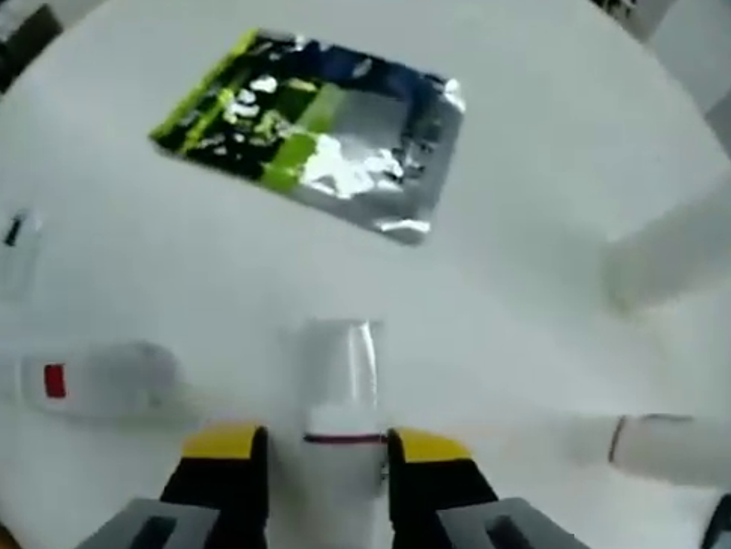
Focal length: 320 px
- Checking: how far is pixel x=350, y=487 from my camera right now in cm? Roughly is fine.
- Pixel x=350, y=487 sits about 12 cm away.
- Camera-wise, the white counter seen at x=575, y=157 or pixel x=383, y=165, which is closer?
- Pixel x=383, y=165.
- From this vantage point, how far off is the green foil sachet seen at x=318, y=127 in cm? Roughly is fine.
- I'd say 15 cm.
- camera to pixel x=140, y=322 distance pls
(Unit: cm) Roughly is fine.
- Maybe 12 cm.
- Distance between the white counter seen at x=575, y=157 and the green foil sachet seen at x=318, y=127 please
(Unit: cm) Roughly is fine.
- Around 18 cm.
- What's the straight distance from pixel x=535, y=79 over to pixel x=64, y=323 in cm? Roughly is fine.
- approx 37 cm
